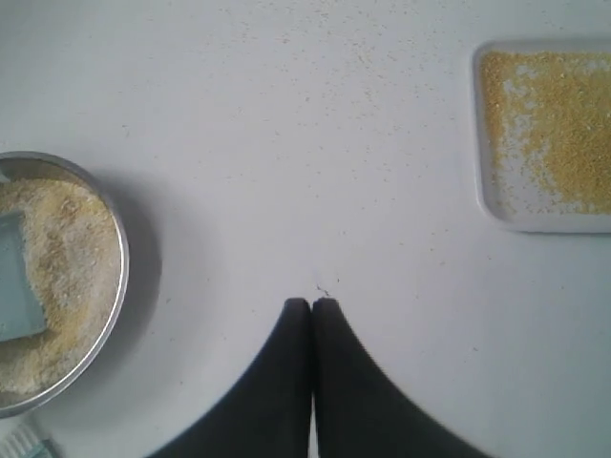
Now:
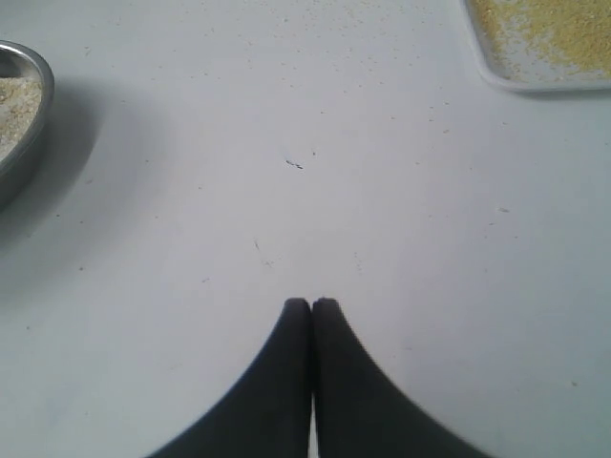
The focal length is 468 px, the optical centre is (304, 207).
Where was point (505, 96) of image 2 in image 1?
[494, 226]
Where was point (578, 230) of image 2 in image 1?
[522, 374]
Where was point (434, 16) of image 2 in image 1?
[446, 107]
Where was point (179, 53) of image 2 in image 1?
[213, 142]
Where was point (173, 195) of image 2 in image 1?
[233, 320]
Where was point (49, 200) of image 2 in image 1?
[140, 320]
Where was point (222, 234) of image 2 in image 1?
hidden
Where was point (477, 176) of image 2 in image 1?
[460, 316]
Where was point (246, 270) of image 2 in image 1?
hidden
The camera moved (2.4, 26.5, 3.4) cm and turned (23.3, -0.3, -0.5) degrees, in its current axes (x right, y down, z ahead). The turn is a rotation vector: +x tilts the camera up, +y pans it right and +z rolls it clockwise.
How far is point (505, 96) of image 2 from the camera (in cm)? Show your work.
Same point in image 1: (494, 226)
Lens distortion: small
Corrected for the turn = (494, 226) rotated by (-23.3, 0.3, 0.5) degrees = (517, 434)
Disparity in y = 434 - 96 = 338 px
Pixels from centre = 434 - 207 = 227 px
Depth = (focal length * move down - pixels from centre * move ahead) / disparity = (468 * 26.5 - 227 * 3.4) / 338 = (12402 - 771.8) / 338 = 11630.2 / 338 = 34.4 cm
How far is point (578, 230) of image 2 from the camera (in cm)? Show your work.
Same point in image 1: (522, 374)
Lens distortion: small
Corrected for the turn = (522, 374) rotated by (-23.3, 0.3, 0.5) degrees = (586, 646)
Disparity in y = 646 - 230 = 416 px
Pixels from centre = 646 - 207 = 439 px
Depth = (focal length * move down - pixels from centre * move ahead) / disparity = (468 * 26.5 - 439 * 3.4) / 416 = (12402 - 1492.6) / 416 = 10909.4 / 416 = 26.2 cm
